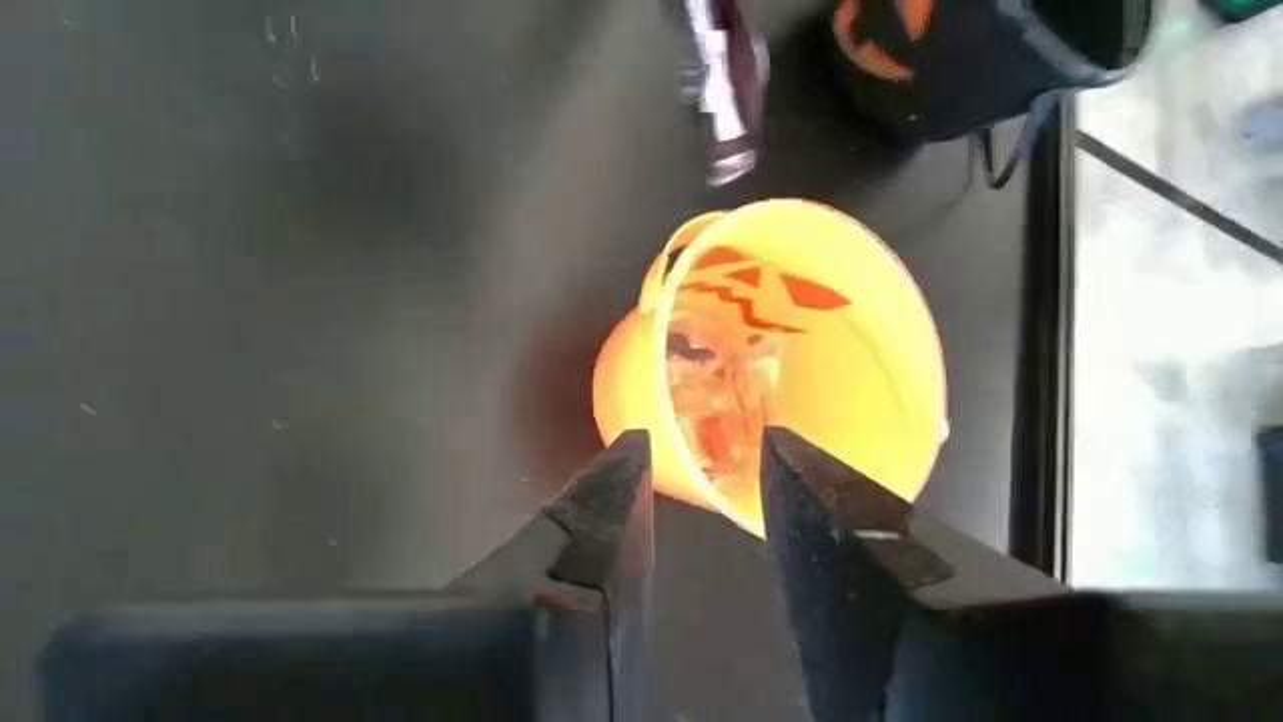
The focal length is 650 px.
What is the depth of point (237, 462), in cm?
27.4
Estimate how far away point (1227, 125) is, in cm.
252.0
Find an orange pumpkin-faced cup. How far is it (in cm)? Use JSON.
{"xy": [776, 331], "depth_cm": 35.1}
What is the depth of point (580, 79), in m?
0.372
